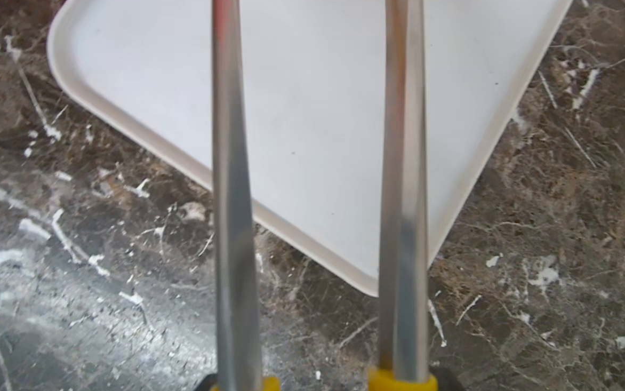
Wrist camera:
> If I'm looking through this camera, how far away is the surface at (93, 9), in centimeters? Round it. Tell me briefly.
The surface at (93, 9) sits 22 cm from the camera.
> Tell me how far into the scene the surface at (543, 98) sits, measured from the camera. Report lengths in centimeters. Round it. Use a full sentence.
The estimated depth of the surface at (543, 98) from the camera is 27 cm.
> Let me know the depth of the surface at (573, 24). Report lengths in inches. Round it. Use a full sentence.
Along the camera's viewing axis, the surface at (573, 24) is 11 in out.
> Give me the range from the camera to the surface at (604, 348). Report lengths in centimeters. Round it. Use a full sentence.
In camera coordinates, the surface at (604, 348) has a depth of 28 cm.
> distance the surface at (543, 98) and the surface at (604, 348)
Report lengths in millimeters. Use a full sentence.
The direct distance between the surface at (543, 98) and the surface at (604, 348) works out to 192 mm.
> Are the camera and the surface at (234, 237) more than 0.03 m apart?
Yep.
